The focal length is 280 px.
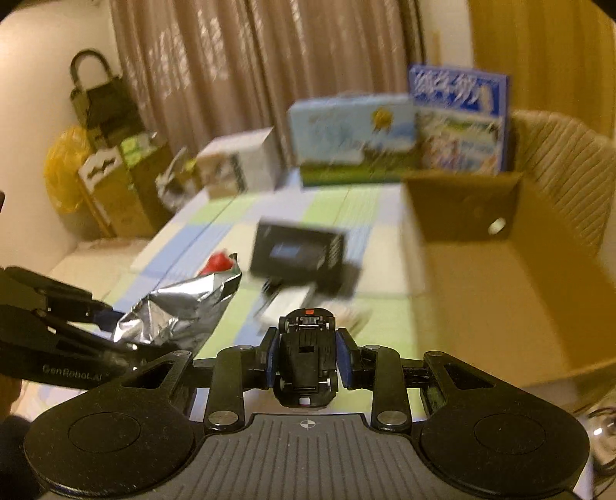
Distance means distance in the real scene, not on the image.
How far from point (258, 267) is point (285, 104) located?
1.343m

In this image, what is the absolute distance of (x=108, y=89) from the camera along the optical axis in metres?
1.336

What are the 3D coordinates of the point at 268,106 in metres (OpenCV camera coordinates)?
(-0.205, -0.874, 1.390)

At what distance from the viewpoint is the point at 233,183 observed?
0.685 meters

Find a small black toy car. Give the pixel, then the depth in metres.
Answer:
[306, 354], 0.127 metres

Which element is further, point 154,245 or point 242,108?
point 242,108

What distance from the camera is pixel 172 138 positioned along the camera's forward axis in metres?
1.653

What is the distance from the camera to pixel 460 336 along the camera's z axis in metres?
0.312

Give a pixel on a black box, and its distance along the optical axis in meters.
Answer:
[300,257], 0.381 meters

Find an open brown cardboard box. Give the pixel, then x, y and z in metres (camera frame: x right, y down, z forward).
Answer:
(500, 277), at (0.295, 0.016, 0.369)

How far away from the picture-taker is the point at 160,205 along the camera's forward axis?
1252 millimetres

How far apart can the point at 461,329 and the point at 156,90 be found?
2.063 m

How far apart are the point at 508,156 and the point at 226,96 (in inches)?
58.62

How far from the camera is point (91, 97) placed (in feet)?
3.990

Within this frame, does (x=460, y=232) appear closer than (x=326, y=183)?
Yes

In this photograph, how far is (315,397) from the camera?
0.120 metres

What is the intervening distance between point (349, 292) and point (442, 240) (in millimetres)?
188

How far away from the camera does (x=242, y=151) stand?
0.627 m

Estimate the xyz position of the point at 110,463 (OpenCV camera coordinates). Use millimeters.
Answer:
(-37, 37, 35)

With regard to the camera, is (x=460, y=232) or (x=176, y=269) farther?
(x=176, y=269)
